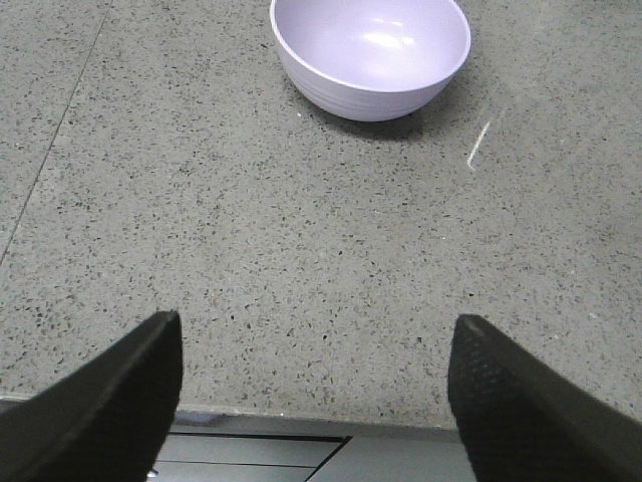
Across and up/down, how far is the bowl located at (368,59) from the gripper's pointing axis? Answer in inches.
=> right by 1.6 in; up by 2.0 in
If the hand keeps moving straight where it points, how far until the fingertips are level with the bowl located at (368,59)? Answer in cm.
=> 30.1 cm
